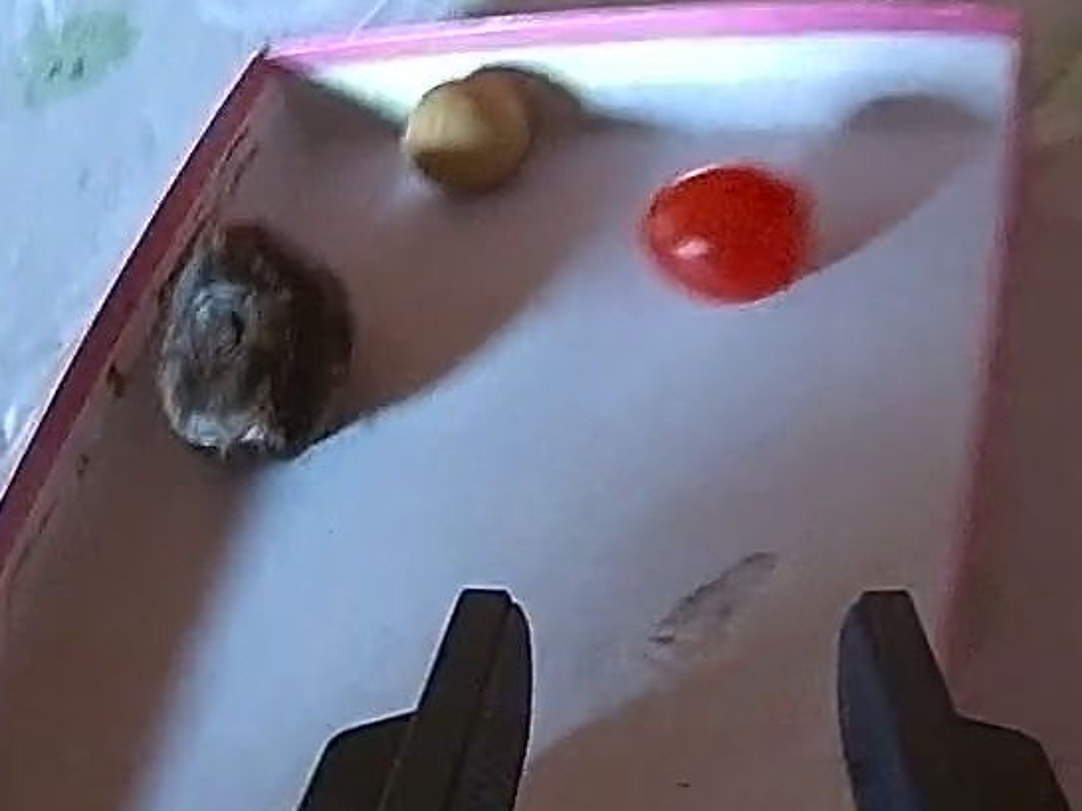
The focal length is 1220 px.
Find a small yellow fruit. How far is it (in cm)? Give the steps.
Pixel: (470, 137)
Endpoints: (409, 157), (531, 116)
Size in pixels = √((531 − 409)² + (157 − 116)²) = 129 px
True size ≈ 2.9 cm
Depth = focal length × true size ÷ size in pixels = 1220 × 2.9 ÷ 129 = 27.4 cm
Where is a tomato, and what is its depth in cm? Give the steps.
Pixel: (724, 227)
Endpoints: (641, 232), (809, 232)
Size in pixels = 809 − 641 = 168 px
True size ≈ 3.2 cm
Depth = focal length × true size ÷ size in pixels = 1220 × 3.2 ÷ 168 = 23.2 cm
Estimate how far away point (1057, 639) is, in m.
0.185
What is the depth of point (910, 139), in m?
0.247
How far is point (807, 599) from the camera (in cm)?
19.7
